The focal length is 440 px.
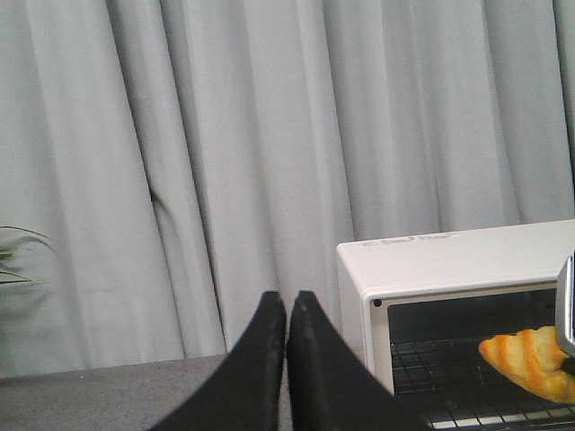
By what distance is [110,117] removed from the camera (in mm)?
716

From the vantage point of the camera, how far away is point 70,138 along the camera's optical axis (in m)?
0.732

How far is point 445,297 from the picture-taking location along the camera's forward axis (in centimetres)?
45.1

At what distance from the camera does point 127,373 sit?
2.445 ft

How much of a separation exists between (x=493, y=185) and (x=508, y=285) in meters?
0.323

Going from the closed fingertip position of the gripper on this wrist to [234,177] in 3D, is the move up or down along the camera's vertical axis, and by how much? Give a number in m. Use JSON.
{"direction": "up", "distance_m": 0.067}

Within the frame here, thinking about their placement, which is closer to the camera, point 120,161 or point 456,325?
point 456,325

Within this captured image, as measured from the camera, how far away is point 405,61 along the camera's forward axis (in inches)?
29.14

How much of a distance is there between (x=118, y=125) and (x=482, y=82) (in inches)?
23.05

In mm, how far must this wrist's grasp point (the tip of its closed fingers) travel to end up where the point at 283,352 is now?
30

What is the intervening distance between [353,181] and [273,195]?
142 millimetres

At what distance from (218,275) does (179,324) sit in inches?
4.55

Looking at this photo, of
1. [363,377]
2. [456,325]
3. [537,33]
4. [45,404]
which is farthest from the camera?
[537,33]

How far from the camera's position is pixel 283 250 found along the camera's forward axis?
0.778 m

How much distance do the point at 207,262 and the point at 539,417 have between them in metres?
0.510

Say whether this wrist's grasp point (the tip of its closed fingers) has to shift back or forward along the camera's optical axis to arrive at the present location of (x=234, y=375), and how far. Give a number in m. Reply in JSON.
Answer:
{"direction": "back", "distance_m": 0.043}

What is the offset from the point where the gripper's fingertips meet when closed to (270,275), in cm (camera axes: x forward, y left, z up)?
(65.1, 2.9, -10.2)

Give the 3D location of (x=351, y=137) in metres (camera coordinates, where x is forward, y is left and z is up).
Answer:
(0.764, -0.110, 0.103)

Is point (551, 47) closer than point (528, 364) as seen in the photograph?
No

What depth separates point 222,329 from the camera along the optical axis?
77.6 cm

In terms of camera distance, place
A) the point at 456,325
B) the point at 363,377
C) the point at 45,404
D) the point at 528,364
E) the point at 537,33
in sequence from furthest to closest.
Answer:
the point at 537,33 > the point at 45,404 > the point at 456,325 > the point at 528,364 > the point at 363,377

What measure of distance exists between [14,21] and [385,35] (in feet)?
1.947

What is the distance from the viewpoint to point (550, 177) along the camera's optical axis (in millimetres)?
770

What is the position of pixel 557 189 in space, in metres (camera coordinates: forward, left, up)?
(0.772, -0.465, 0.013)

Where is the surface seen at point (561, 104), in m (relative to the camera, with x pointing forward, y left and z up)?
(0.743, -0.455, 0.155)

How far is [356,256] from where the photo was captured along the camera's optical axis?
569mm

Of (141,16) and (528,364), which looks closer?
(528,364)
